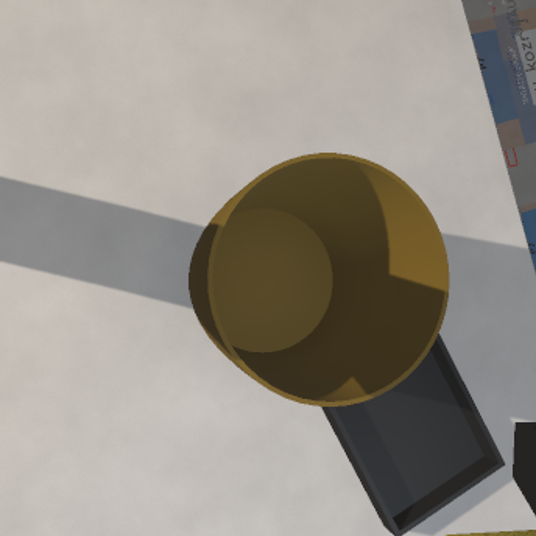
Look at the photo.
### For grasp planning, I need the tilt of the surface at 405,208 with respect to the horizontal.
90°.

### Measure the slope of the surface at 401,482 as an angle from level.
0°.

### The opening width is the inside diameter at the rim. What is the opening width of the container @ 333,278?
0.10 metres.

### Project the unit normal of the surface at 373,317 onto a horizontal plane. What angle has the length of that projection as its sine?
87°.

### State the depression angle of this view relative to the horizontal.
77°.

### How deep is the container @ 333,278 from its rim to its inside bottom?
0.13 metres.

